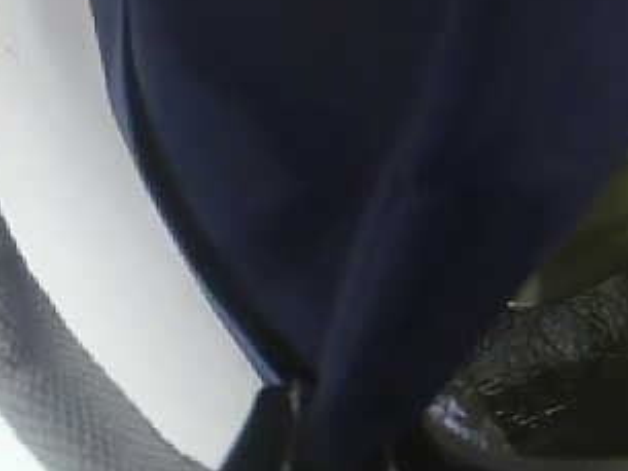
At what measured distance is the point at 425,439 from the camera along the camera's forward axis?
10.3 centimetres

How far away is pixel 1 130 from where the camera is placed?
0.943 ft

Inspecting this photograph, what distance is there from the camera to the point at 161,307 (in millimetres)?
308

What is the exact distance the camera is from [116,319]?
30.5 cm

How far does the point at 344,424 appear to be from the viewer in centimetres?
10.7

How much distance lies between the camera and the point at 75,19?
28.7cm
